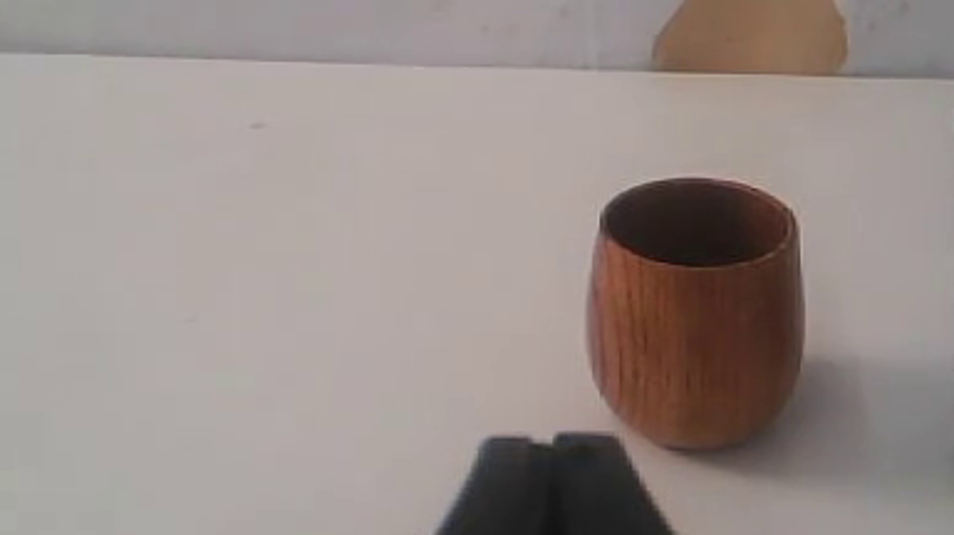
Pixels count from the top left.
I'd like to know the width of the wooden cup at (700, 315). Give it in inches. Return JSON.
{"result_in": 2.8}
